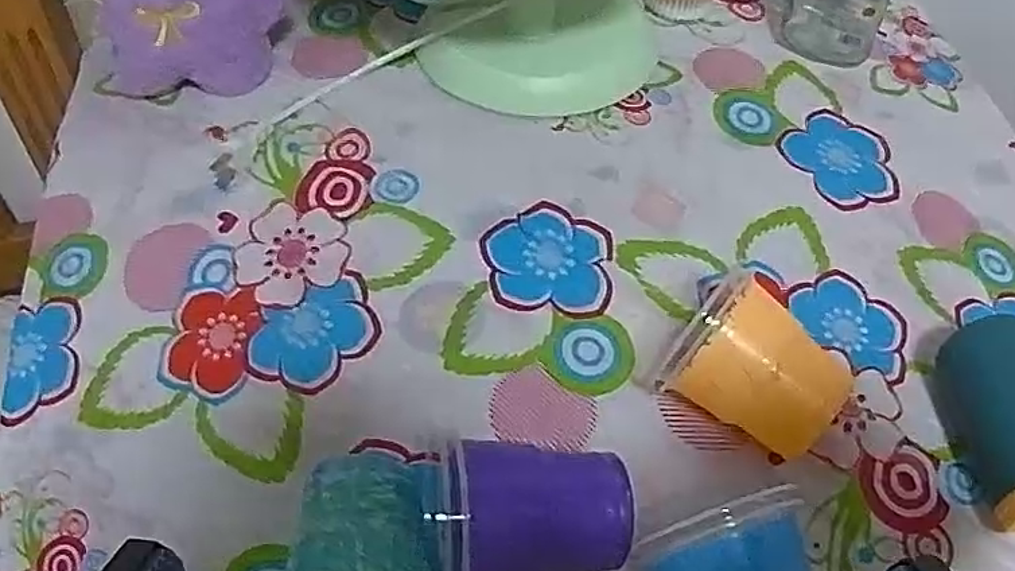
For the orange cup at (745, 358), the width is 6 cm.
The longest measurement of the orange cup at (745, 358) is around 8 cm.
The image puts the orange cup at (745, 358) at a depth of 37 cm.
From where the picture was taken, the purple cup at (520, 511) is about 32 cm away.
